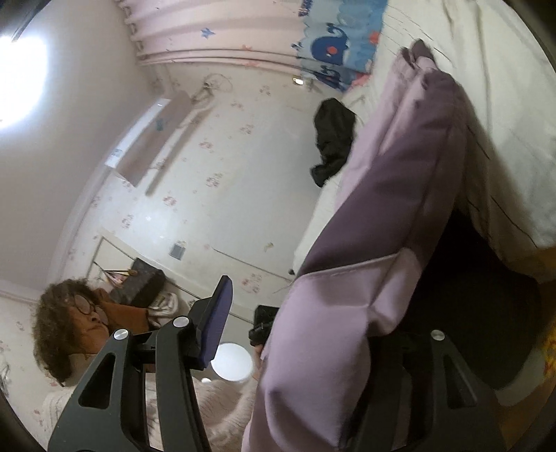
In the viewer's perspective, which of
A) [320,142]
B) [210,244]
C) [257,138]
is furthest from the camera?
[257,138]

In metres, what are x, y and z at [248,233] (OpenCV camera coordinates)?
(-0.168, 0.044, 1.328)

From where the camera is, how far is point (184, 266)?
1267 millimetres

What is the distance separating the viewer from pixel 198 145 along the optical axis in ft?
5.263

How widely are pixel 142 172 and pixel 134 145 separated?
0.246 m

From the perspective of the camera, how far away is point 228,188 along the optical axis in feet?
4.754

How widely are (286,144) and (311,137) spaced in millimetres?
222

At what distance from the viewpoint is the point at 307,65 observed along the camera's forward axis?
1.130 metres

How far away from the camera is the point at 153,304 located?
108.0 centimetres

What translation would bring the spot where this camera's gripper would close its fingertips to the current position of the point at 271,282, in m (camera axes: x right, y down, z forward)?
(-0.029, 0.288, 1.094)

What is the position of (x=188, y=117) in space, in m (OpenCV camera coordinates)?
(-0.834, -1.042, 1.724)

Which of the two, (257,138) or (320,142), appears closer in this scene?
(320,142)

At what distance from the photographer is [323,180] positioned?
1.112 m

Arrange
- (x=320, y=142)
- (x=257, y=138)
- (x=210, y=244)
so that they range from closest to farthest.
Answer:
(x=320, y=142), (x=210, y=244), (x=257, y=138)

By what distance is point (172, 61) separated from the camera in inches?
52.39

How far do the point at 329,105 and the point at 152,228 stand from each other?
1440 millimetres

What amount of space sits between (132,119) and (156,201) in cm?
114.9

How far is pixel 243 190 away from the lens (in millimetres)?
1437

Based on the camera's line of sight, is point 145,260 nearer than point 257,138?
Yes

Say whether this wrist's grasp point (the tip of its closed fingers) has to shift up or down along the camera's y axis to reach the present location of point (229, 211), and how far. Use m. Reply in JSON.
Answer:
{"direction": "up", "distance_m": 0.139}

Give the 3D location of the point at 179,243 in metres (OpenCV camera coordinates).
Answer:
(-0.646, 0.112, 1.323)

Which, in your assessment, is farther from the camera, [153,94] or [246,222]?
[153,94]

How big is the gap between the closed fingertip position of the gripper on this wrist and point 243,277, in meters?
1.157

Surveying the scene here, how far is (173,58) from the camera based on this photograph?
1301mm

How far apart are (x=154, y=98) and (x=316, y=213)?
2270 mm

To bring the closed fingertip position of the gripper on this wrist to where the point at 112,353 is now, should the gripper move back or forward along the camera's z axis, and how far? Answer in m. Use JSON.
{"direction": "back", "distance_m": 0.074}

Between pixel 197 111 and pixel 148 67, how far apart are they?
35.55 inches
